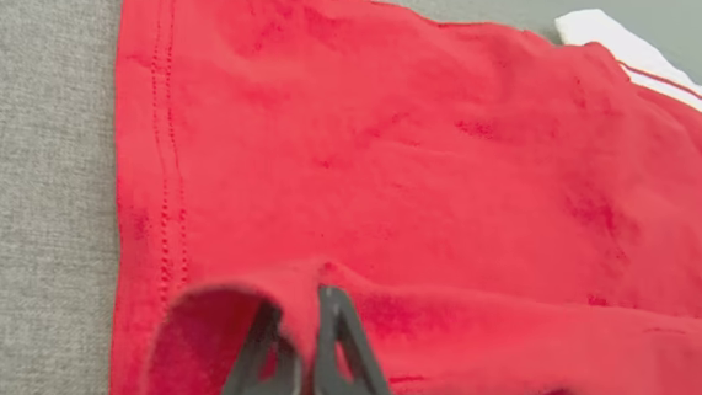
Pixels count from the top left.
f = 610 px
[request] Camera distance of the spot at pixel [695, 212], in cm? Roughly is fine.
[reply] About 29 cm.
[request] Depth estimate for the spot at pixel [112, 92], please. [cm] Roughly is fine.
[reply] About 18 cm.
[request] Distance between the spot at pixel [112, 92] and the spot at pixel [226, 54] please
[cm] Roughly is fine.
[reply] About 5 cm.
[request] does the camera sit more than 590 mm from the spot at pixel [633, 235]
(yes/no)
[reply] No.
